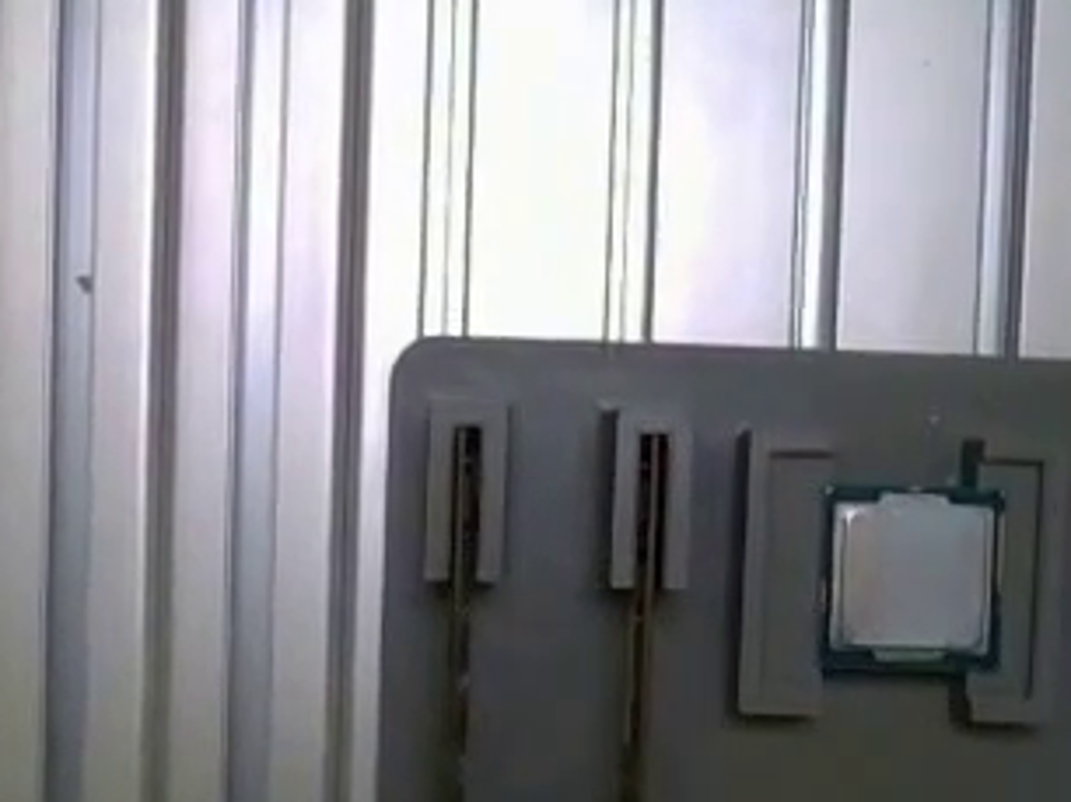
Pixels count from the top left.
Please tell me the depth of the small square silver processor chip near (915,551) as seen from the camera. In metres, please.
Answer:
0.275 metres.
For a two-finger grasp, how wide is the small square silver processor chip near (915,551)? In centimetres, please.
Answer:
3.2 centimetres.
